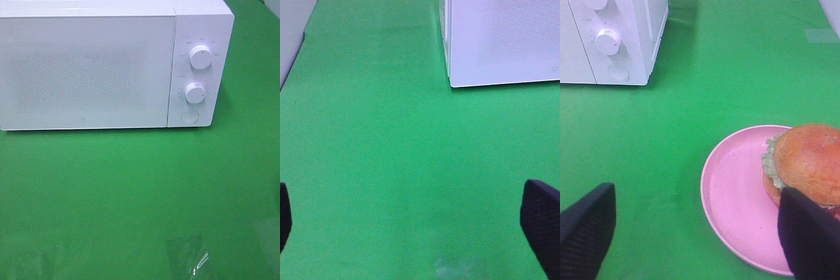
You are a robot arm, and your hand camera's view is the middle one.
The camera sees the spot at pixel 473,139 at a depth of 46.7 centimetres.
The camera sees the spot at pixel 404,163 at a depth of 44.8 centimetres.
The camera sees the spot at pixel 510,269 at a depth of 34.5 centimetres.
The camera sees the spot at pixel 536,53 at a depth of 48.5 centimetres.
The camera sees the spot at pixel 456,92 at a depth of 53.9 centimetres.
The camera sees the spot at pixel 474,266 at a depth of 34.9 centimetres.
